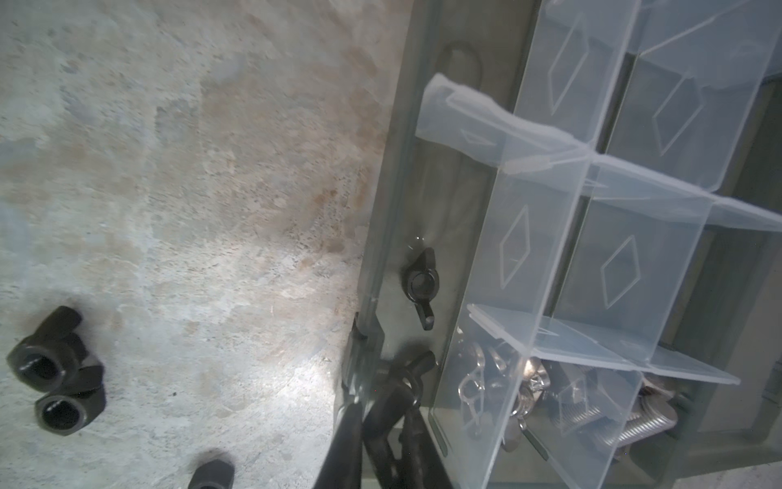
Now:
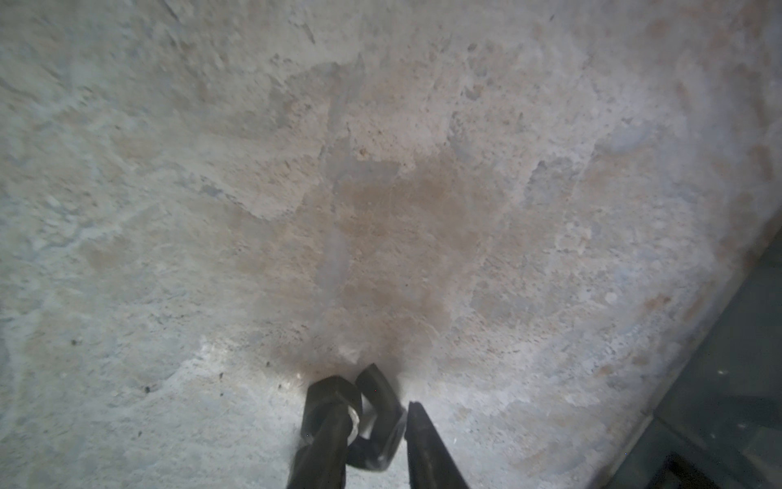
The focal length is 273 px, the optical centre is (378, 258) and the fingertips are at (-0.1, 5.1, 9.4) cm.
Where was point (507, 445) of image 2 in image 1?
[248, 345]
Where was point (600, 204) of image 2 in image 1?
[230, 129]
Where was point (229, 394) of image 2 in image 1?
out of view
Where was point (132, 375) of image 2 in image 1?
out of view
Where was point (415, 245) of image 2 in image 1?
[80, 200]
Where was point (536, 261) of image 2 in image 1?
[195, 187]
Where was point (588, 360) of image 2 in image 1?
[285, 258]
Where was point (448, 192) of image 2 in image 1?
[88, 150]
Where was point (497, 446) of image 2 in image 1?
[239, 347]
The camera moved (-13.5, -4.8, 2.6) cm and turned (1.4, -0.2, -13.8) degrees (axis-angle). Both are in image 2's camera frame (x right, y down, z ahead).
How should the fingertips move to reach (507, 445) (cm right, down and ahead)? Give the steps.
In image 1: (248, 345)
Lens distortion: small
Corrected for the turn = (248, 345) rotated by (-1.4, 0.2, 13.8) degrees = (230, 318)
Parallax in x = 230 - 507 = -277 px
Pixels from centre = 230 - 378 = -148 px
Depth = (focal length · move right - pixels from centre · move ahead) / parallax = (273 · (-13.5) - (-148) · 2.6) / (-277) = (-3685.5 - (-384.8)) / (-277) = -3300.7 / (-277) = 11.9 cm
Right of the camera ≈ 5.7 cm
Down from the camera ≈ 7.6 cm
Offset = (right, down, depth) - fingertips = (5.7, 7.6, 11.9) - (-0.1, 5.1, 9.4) = (5.8, 2.5, 2.5) cm
Between the fingers? no
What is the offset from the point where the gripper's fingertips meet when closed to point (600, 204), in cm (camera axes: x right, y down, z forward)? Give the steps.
In image 1: (230, 129)
Lens distortion: small
Corrected for the turn = (230, 129) rotated by (-1.4, 0.2, 13.8) degrees = (267, 106)
Parallax in x = 267 - 600 = -333 px
Pixels from centre = 267 - 378 = -111 px
Depth = (focal length · move right - pixels from centre · move ahead) / parallax = (273 · (-13.5) - (-111) · 2.6) / (-333) = (-3685.5 - (-288.6)) / (-333) = -3396.9 / (-333) = 10.2 cm
Right of the camera = (x - centre x) · depth / focal length = (600 - 378) · 10.2 / 273 = 8.3 cm
Down from the camera = (y - centre y) · depth / focal length = (204 - 258) · 10.2 / 273 = -2.0 cm
Offset = (right, down, depth) - fingertips = (8.3, -2.0, 10.2) - (-0.1, 5.1, 9.4) = (8.4, -7.1, 0.8) cm
Between the fingers? no
